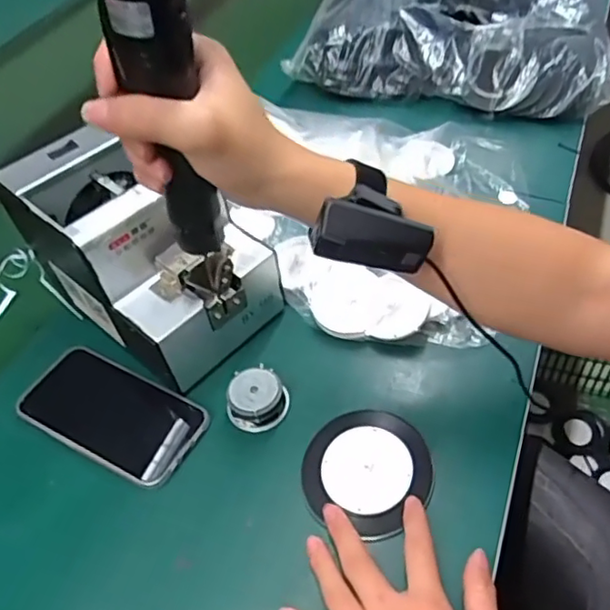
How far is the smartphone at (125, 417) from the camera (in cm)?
47.9
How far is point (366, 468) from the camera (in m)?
0.451
